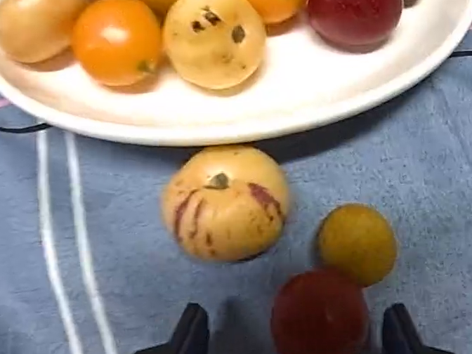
[request] Versus the white plate at pixel (x=364, y=93), is the tan striped fruit at pixel (x=225, y=213) further right or further left in the image? Return JSON.
[reply] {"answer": "left"}
[request] Tell me whether the tan striped fruit at pixel (x=225, y=213) is left or right of the yellow-brown fruit at pixel (x=356, y=244) in the image. Return JSON.
[reply] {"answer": "left"}
[request] Please say whether the tan striped fruit at pixel (x=225, y=213) appears left or right of the red fruit at pixel (x=318, y=320) in the photo. Return JSON.
[reply] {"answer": "left"}
